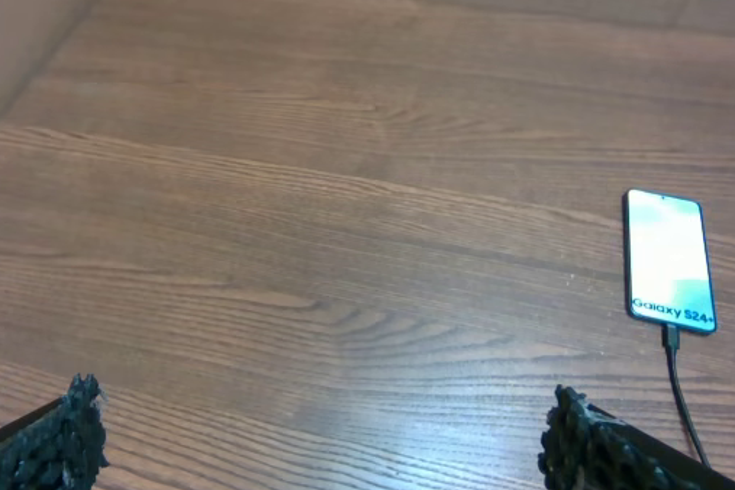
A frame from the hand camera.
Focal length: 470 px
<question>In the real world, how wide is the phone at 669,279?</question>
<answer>0.082 meters.</answer>
